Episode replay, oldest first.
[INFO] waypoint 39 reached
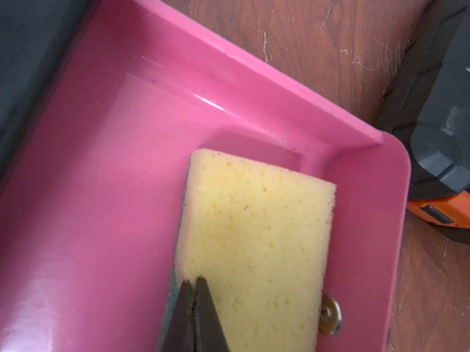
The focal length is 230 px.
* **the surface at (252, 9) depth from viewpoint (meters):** 0.28
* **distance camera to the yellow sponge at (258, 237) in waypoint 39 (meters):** 0.11
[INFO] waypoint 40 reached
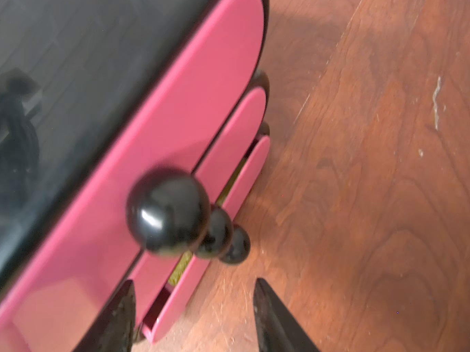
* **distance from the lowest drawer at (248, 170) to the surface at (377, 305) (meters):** 0.13
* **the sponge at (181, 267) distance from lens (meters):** 0.17
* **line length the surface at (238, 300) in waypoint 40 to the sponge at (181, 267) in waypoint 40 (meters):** 0.07
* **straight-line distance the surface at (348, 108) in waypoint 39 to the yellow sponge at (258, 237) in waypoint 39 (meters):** 0.23
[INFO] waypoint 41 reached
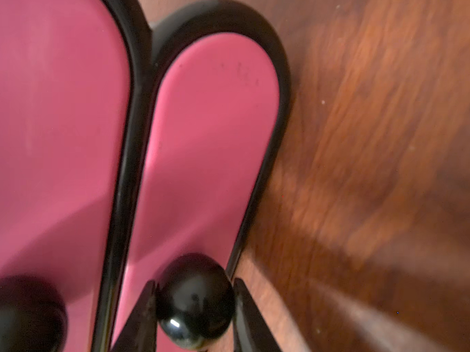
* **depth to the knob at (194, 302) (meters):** 0.08
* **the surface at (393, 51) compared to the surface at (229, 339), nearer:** surface at (393, 51)
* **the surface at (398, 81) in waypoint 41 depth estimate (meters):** 0.07
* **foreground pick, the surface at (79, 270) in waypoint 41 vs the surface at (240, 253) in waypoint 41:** surface at (79, 270) in waypoint 41
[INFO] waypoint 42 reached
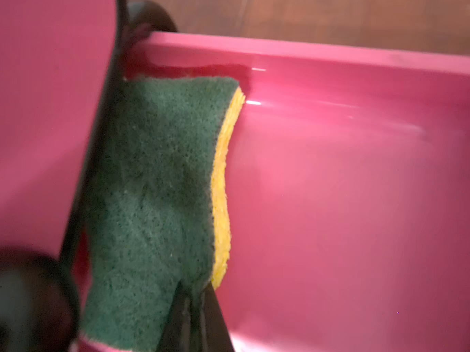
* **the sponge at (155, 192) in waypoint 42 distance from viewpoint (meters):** 0.10
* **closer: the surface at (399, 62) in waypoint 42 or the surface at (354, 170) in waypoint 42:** surface at (399, 62) in waypoint 42
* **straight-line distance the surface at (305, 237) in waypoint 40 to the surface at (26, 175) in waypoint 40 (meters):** 0.20
